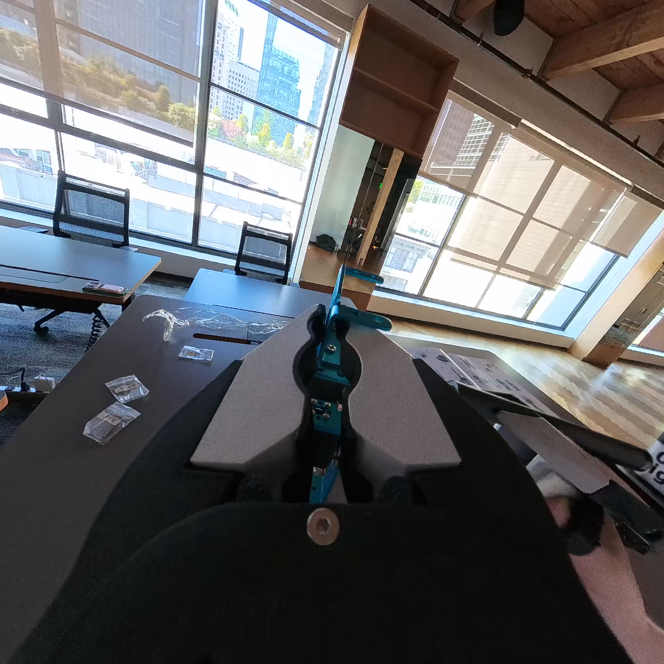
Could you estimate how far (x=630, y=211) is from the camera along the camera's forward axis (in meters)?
4.479

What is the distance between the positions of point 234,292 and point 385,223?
6.797 ft

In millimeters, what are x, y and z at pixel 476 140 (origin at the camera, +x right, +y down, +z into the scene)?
(1790, -2373, 3453)

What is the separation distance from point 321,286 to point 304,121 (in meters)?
1.776

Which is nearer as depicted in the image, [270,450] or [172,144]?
[270,450]

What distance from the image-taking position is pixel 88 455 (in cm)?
34.4

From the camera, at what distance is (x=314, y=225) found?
3.361 metres

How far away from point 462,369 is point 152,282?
3302 millimetres

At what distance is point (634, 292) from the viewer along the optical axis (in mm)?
4860

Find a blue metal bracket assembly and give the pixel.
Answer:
[335,353]

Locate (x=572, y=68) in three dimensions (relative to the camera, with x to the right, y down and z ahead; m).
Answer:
(2.380, -2.610, 2.761)

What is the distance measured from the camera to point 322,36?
8.526ft

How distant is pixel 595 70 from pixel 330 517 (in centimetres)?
524.3

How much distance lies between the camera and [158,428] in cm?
40.2

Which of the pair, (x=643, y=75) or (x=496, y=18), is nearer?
(x=496, y=18)

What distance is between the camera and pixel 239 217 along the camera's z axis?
3.378 m

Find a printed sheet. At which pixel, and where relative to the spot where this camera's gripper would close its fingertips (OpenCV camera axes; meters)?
[478, 374], offset (0.465, 0.148, 0.733)

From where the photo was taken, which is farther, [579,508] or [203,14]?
[203,14]

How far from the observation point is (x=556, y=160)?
3.880 m

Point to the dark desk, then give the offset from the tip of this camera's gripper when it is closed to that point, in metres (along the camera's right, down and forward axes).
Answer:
[64, 467], offset (-0.311, 0.172, 0.172)
